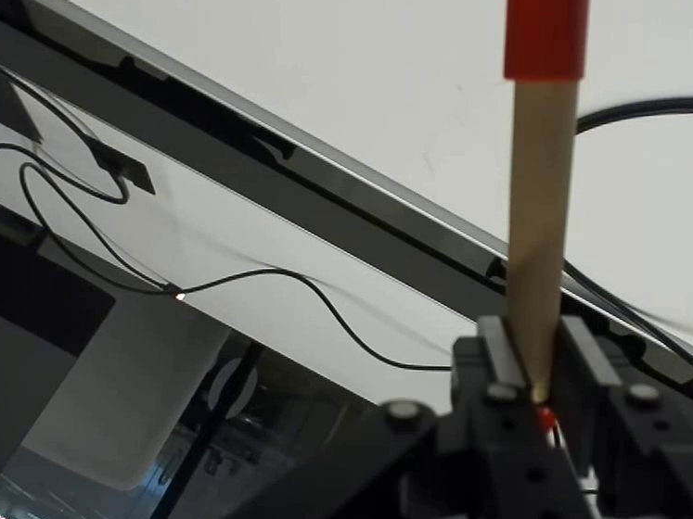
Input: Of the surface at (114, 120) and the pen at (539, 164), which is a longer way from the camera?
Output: surface at (114, 120)
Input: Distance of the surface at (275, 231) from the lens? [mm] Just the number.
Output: 728
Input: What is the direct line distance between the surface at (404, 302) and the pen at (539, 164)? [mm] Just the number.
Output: 592
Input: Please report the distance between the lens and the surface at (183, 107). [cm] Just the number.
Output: 68.9
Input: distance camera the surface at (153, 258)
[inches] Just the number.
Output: 42.6
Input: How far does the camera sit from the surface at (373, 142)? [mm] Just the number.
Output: 490
